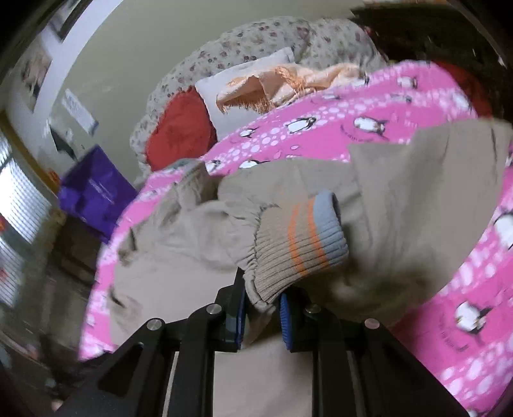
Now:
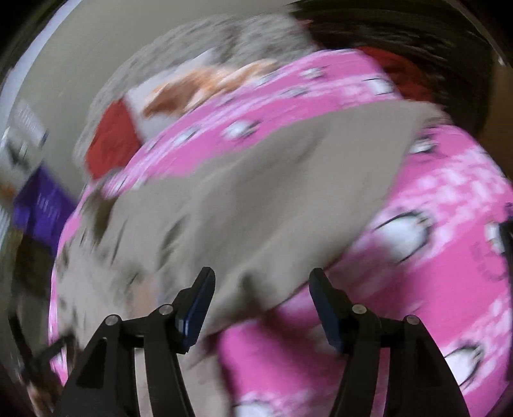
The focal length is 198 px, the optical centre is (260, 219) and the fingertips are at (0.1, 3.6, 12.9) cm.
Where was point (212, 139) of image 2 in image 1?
[340, 130]
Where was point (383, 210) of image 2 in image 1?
[497, 208]
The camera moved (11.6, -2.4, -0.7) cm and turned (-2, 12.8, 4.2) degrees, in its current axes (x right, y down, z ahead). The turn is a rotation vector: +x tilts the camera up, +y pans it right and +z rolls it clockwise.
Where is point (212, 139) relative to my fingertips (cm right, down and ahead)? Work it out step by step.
In image 1: (340, 130)
Lens distortion: too large to triangulate
Depth ≈ 26.2 cm
Right of the camera ≈ -6.9 cm
Down from the camera ≈ -11.6 cm
Offset = (right, down, depth) − fingertips = (-6.9, -11.6, 26.2) − (0.1, 3.6, 12.9) = (-7.0, -15.2, 13.3) cm
If I closed now, would that point be between the fingertips? no
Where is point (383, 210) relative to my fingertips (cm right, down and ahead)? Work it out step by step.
In image 1: (497, 208)
Lens distortion: too large to triangulate
Depth ≈ 14.9 cm
Right of the camera ≈ 10.8 cm
Down from the camera ≈ -0.8 cm
Offset = (right, down, depth) − fingertips = (10.8, -0.8, 14.9) − (0.1, 3.6, 12.9) = (10.7, -4.4, 2.0) cm
If I closed now, would that point be between the fingertips? no
